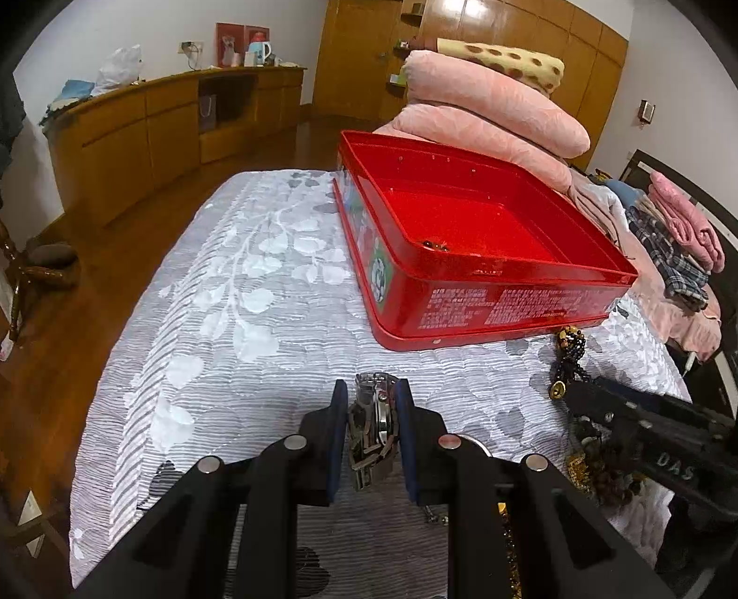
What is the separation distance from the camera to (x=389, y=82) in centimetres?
274.1

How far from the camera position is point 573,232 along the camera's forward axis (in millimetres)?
259

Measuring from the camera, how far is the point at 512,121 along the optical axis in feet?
2.223

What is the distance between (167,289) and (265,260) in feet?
0.246

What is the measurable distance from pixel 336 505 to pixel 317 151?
6.900ft

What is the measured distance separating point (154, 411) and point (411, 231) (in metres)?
0.246

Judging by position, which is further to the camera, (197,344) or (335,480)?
(197,344)

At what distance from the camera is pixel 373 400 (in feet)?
0.339

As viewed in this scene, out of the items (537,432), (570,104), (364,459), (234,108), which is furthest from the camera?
(570,104)

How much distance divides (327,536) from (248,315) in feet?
0.411

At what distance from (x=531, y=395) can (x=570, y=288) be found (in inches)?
2.91

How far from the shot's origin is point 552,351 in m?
0.183

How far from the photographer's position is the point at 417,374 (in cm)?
15.2

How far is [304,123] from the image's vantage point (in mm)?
2525

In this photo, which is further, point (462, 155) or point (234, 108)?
point (234, 108)

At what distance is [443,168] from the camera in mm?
315

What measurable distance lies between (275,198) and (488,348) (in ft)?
0.769

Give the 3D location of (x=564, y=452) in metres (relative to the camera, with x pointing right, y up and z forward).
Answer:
(0.118, -0.090, 0.125)

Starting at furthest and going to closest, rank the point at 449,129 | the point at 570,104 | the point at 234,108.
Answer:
the point at 570,104
the point at 234,108
the point at 449,129

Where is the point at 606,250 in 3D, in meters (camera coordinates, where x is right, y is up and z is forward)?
(0.241, 0.053, 0.217)

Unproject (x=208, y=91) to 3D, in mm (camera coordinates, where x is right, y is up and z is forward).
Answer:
(-987, 1306, 1222)

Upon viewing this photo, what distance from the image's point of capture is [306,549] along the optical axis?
0.080 m

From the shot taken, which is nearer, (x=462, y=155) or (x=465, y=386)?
(x=465, y=386)
